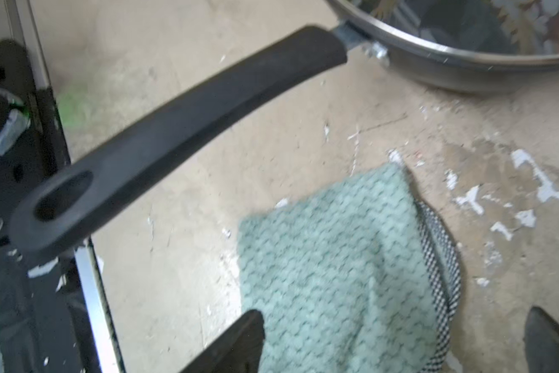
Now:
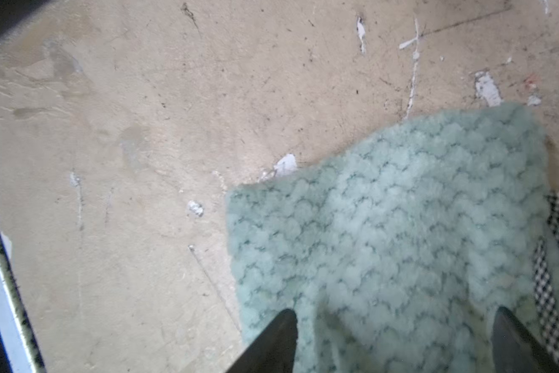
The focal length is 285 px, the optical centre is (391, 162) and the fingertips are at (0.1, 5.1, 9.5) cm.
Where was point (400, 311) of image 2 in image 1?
[340, 269]
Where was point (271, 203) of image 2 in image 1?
[265, 225]
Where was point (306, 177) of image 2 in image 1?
[285, 210]
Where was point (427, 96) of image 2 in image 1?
[363, 163]
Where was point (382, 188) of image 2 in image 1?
[331, 213]
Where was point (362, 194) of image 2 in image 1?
[320, 218]
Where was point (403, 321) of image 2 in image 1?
[342, 273]
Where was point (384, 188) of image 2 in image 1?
[332, 213]
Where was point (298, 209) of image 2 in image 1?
[279, 227]
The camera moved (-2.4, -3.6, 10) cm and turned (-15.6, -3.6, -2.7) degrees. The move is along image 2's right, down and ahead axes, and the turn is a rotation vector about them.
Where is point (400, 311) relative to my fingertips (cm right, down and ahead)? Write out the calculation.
Match in image 1: (340, 269)
Lens distortion: small
With the camera's turn undone = (340, 269) rotated by (15.6, 3.6, 2.7) degrees = (358, 184)
Parallax in y = 184 - 311 = -127 px
Pixels from centre = 184 - 162 = 22 px
Depth = (focal length * move down - pixels from centre * move ahead) / parallax = (285 * (-3.6) - 22 * 10) / (-127) = (-1026 - 220) / (-127) = -1246 / (-127) = 9.8 cm
Right of the camera ~ 0.3 cm
Down from the camera ~ 4.8 cm
Offset = (right, down, depth) - fingertips = (0.3, 4.8, 9.8) - (0.1, 5.1, 9.5) = (0.2, -0.3, 0.3) cm
Would closing now pinch that exact spot? yes
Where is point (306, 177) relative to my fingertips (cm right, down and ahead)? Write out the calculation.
Match in image 1: (285, 210)
Lens distortion: small, but non-square pixels can throw off triangulation
Depth ~ 12.1 cm
Right of the camera = (x - centre x) * depth / focal length = (306 - 391) * 12.1 / 285 = -3.6 cm
Down from the camera = (y - centre y) * depth / focal length = (177 - 162) * 12.1 / 285 = 0.6 cm
Offset = (right, down, depth) - fingertips = (-3.6, 0.6, 12.1) - (0.1, 5.1, 9.5) = (-3.7, -4.5, 2.6) cm
Would closing now pinch that exact spot? no
